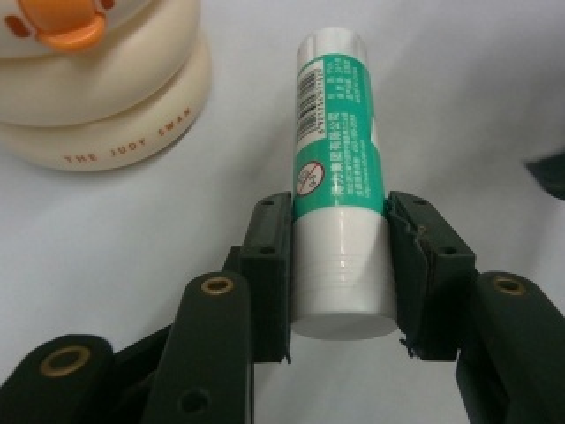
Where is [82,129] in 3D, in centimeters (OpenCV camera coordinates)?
(-7.4, -3.0, 14.5)

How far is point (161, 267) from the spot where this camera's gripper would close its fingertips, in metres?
0.083

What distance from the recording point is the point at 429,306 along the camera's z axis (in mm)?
69

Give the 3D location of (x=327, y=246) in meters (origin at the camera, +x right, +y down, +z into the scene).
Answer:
(0.009, 0.007, 0.078)

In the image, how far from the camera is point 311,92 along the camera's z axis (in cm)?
10.1

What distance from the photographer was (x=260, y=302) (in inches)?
2.85

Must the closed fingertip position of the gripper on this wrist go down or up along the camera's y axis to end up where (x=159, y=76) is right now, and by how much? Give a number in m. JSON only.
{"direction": "up", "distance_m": 0.057}

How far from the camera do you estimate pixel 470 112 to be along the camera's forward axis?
0.197 meters

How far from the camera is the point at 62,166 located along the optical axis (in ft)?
0.528

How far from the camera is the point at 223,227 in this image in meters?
0.169

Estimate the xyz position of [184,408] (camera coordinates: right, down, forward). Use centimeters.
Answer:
(-1.2, 2.4, 4.8)

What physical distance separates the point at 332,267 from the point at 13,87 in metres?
0.115

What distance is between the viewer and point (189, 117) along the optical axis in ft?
0.567

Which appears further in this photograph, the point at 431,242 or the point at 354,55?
the point at 354,55

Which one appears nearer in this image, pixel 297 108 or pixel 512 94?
pixel 297 108

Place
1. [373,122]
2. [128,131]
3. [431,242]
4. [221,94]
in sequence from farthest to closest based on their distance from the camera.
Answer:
[221,94] → [128,131] → [373,122] → [431,242]

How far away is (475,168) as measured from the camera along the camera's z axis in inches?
7.25

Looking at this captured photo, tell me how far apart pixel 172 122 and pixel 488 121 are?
6.22 inches

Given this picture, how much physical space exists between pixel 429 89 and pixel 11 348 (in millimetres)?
222

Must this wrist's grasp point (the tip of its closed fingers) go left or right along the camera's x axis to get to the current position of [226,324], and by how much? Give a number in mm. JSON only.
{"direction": "left", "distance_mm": 25}

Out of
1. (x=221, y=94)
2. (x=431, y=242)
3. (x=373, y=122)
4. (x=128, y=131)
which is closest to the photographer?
(x=431, y=242)

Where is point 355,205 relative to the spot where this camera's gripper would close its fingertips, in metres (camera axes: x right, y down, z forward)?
(0.000, -0.009, -0.032)

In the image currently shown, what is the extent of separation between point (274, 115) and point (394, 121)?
0.061m

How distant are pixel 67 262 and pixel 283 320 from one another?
4.89 inches

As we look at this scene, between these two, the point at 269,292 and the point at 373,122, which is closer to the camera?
the point at 269,292

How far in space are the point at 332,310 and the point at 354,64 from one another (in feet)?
0.222

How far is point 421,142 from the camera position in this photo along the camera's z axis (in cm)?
18.9
